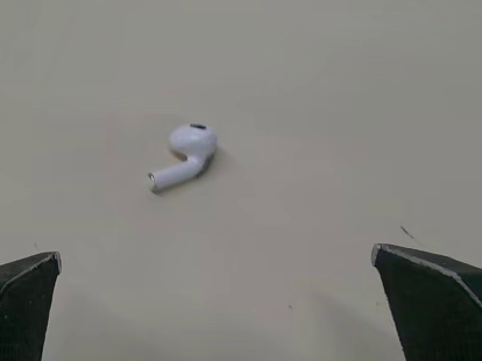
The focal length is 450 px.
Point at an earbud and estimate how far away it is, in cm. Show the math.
Pixel: (195, 141)
Endpoints: (169, 187), (203, 126)
Size in the image = sqrt((203 - 169)^2 + (187 - 126)^2) = 70 px
Actual size ≈ 2.6 cm
Depth = focal length * actual size / size in the image = 450 * 2.6 / 70 = 16.7 cm
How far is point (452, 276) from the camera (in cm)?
7.4
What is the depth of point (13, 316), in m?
0.074
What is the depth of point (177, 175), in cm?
16.8
